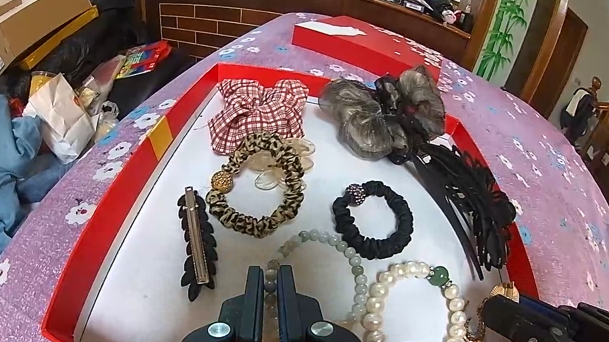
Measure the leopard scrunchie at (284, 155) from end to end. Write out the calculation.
Real span ≈ 5.5 cm
Opposite edges: (228, 228), (293, 148)
Span in the image = √((293 − 228)² + (228 − 148)²) = 103 px
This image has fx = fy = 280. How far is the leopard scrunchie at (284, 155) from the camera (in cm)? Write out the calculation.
Depth = focal length × real span / span in the image = 280 × 5.5 / 103 = 15.0 cm
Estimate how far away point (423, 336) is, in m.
0.120
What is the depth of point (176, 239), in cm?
14.3
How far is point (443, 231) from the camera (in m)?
0.168
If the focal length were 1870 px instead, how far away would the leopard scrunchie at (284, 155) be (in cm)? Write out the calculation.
Depth = focal length × real span / span in the image = 1870 × 5.5 / 103 = 99.9 cm
